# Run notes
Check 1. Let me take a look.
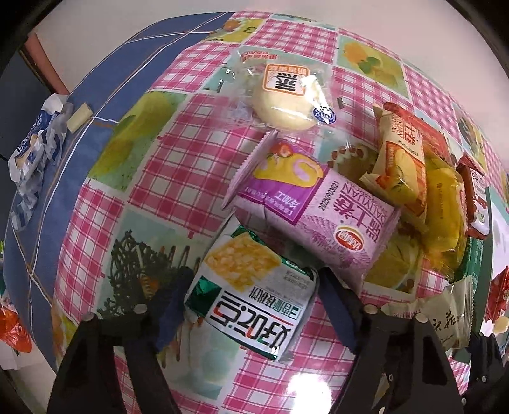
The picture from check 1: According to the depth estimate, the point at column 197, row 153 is 14.0 cm from the camera.
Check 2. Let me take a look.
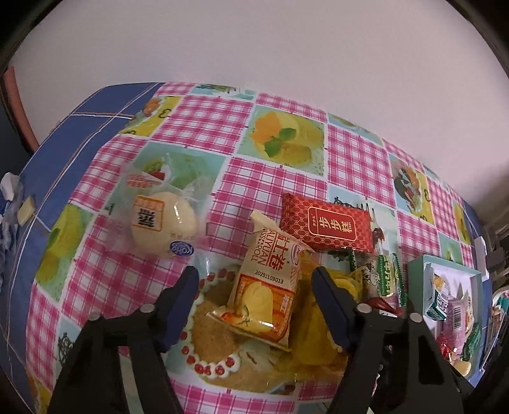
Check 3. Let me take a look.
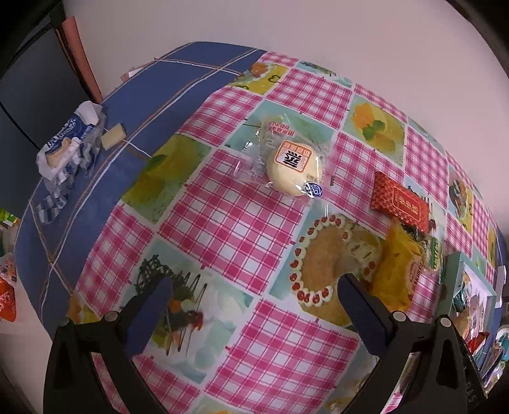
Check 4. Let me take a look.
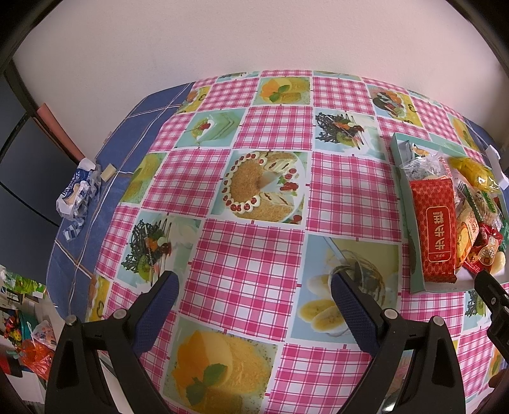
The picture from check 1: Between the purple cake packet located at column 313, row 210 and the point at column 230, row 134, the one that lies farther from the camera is the point at column 230, row 134.
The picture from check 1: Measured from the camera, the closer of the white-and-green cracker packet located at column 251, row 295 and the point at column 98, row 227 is the white-and-green cracker packet located at column 251, row 295.
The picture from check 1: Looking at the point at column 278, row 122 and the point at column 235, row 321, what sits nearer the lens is the point at column 235, row 321.
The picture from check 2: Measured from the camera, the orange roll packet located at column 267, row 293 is 12.8 cm away.
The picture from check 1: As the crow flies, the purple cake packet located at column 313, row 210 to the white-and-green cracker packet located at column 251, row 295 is 5.2 cm.
